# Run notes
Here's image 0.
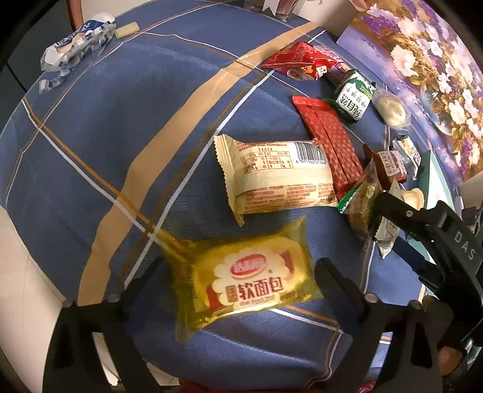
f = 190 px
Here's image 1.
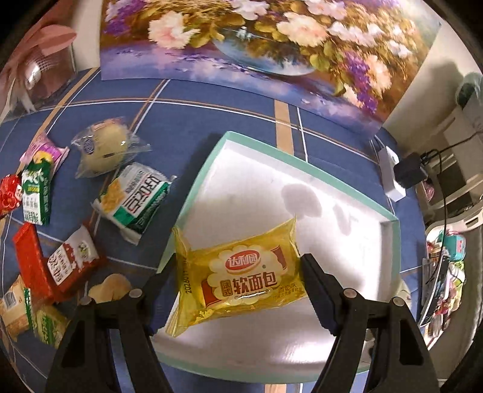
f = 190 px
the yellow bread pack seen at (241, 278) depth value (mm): 95
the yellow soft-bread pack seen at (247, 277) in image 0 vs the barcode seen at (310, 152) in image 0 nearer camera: yellow soft-bread pack
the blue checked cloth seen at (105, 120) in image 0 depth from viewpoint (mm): 130
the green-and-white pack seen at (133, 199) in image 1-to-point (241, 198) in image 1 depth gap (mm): 50
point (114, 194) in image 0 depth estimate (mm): 123
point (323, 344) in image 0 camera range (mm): 131
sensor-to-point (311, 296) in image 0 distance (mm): 96
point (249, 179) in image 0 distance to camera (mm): 115
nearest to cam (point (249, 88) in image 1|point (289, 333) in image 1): point (289, 333) in image 1
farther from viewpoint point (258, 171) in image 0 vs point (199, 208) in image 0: point (199, 208) in image 0
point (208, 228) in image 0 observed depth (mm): 133
